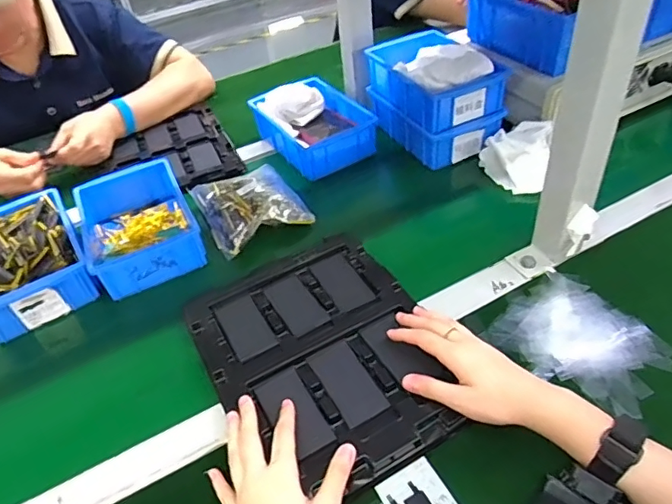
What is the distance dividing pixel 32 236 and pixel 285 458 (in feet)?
1.516

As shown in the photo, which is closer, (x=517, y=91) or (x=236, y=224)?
(x=236, y=224)

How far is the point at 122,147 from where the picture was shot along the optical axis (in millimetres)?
919

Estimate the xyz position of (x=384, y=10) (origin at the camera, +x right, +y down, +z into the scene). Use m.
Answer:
(0.116, -0.581, 1.235)

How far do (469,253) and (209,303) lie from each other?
469 millimetres

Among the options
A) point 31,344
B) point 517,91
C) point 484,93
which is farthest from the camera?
point 517,91

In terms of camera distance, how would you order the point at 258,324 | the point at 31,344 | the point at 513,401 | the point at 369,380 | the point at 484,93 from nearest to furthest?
the point at 513,401 < the point at 369,380 < the point at 258,324 < the point at 31,344 < the point at 484,93

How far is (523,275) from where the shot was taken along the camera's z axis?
617 millimetres

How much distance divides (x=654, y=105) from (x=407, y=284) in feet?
2.130

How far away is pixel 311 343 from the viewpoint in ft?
1.748

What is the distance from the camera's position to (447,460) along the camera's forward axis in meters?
0.451

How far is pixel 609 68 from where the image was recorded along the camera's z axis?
16.94 inches

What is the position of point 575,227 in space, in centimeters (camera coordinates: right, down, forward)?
(26.8, -2.7, 57.9)

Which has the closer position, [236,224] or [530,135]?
[236,224]

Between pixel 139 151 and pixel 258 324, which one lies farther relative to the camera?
pixel 139 151

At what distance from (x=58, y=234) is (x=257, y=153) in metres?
0.379

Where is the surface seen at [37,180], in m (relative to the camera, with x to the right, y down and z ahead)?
(-0.468, -0.112, 0.809)

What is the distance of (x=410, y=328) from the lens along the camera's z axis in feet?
1.665

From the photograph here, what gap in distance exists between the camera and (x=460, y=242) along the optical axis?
874mm

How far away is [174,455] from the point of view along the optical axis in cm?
48.2

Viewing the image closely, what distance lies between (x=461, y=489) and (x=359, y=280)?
244mm

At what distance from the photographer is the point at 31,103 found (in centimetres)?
97.3

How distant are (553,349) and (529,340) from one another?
0.024 metres
